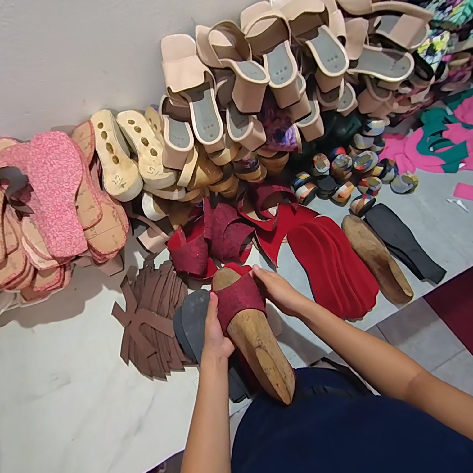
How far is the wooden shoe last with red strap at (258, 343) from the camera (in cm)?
40.1
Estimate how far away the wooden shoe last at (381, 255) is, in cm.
56.9
